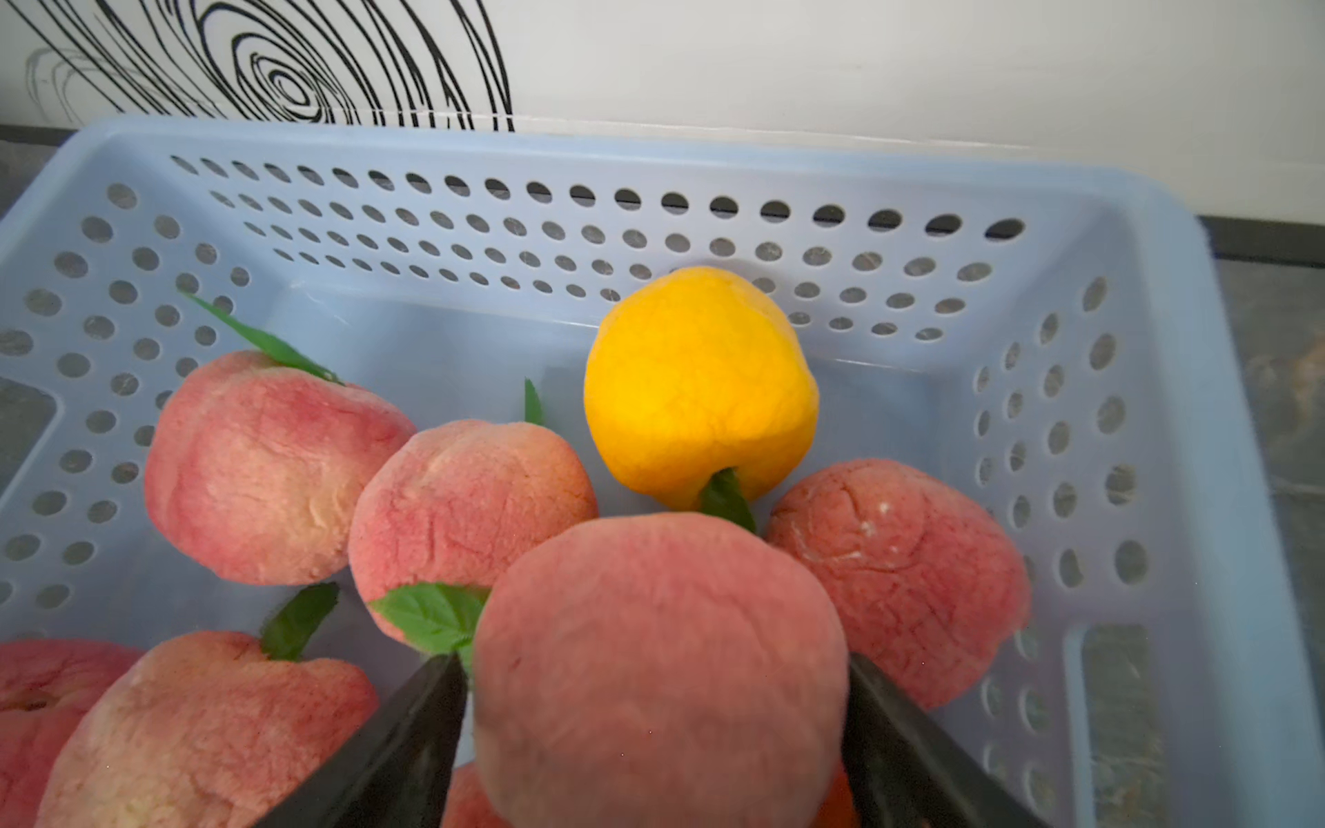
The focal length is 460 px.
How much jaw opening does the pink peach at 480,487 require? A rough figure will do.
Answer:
Approx. 62 mm
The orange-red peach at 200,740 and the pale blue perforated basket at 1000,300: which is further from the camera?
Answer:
The pale blue perforated basket
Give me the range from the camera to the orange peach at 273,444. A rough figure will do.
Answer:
Approx. 128 mm
